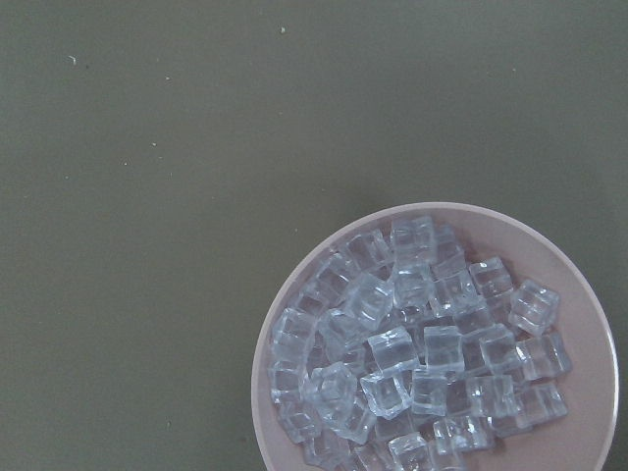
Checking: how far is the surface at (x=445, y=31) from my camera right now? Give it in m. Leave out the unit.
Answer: 0.343
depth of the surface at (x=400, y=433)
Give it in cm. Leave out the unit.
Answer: 28.5
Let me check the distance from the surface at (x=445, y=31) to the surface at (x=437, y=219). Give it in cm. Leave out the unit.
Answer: 17.1
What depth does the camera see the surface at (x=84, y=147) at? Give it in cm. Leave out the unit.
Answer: 33.0
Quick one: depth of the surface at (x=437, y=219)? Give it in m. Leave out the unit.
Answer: 0.258
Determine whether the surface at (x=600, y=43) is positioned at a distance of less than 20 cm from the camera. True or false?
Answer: False
